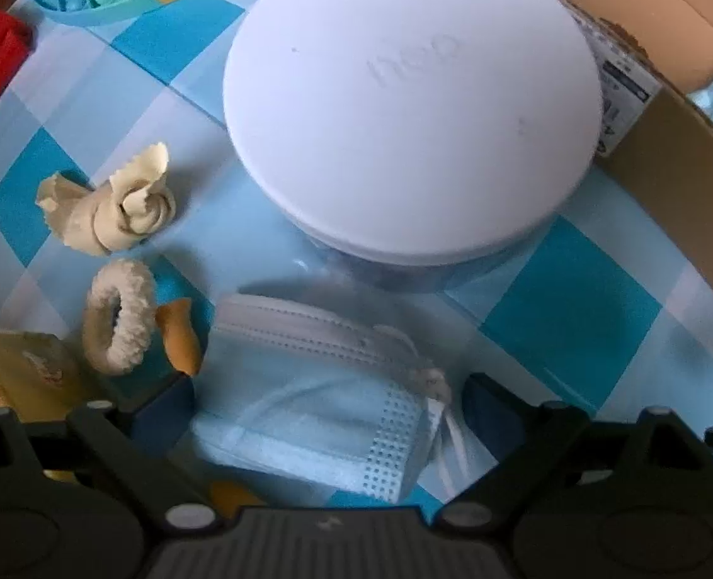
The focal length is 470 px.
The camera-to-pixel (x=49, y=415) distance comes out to 12.1 cm.
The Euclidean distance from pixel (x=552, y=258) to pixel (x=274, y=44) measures 11.7 cm.
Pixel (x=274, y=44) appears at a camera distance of 10.4 cm.
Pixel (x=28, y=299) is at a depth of 17.6 cm.
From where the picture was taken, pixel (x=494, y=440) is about 11.3 cm away.
